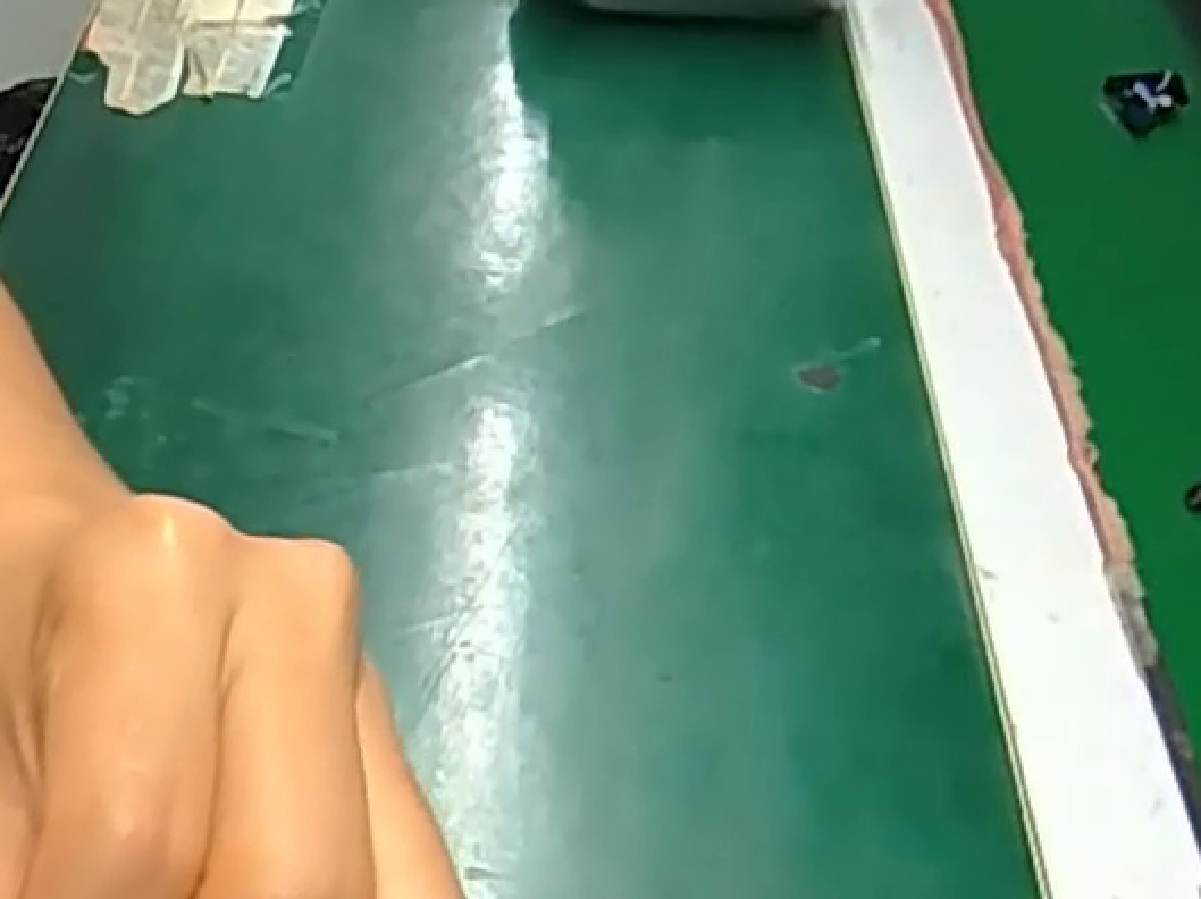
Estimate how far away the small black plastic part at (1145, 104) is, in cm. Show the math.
Endpoints: (1102, 100), (1189, 100)
Physical size ≈ 3.4 cm
Size in pixels = 1189 − 1102 = 87 px
Focal length ≈ 1380 px
Distance = focal length × physical size ÷ size in pixels = 1380 × 3.4 ÷ 87 = 53.9 cm
